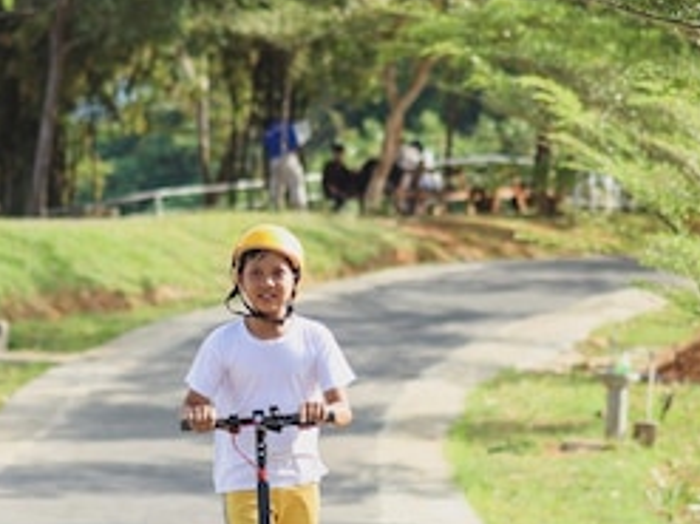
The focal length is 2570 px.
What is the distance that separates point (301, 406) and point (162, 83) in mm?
47408

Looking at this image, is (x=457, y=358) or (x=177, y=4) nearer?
(x=457, y=358)

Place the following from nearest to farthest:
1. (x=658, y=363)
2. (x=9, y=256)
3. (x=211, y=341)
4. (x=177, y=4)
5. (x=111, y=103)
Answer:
(x=211, y=341), (x=658, y=363), (x=9, y=256), (x=177, y=4), (x=111, y=103)

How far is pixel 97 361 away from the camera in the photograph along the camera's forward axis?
2989 centimetres

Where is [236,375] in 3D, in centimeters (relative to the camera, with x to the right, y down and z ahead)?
(-39, 39, 891)

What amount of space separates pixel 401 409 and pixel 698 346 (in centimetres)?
747

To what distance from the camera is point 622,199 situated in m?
57.5

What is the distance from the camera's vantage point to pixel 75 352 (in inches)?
1259

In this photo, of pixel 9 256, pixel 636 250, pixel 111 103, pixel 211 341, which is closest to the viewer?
pixel 211 341

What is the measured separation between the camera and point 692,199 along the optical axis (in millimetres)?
19703

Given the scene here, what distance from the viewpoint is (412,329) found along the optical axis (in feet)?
114

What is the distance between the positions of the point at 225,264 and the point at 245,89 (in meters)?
23.1

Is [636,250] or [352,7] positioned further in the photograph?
[352,7]

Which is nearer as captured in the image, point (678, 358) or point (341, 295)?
point (678, 358)

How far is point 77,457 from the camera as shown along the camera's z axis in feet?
72.2

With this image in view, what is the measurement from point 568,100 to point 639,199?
1.04 m

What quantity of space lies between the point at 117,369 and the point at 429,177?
30753 mm

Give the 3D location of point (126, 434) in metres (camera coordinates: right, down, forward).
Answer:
(-2.08, 1.61, 23.77)

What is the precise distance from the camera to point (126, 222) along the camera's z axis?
4304 centimetres

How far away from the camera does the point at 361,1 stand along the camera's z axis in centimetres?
4660

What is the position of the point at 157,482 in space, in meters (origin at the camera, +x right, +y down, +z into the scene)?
(-1.56, 1.79, 20.74)

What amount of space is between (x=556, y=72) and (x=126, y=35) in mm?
20585

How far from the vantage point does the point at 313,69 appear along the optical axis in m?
53.8
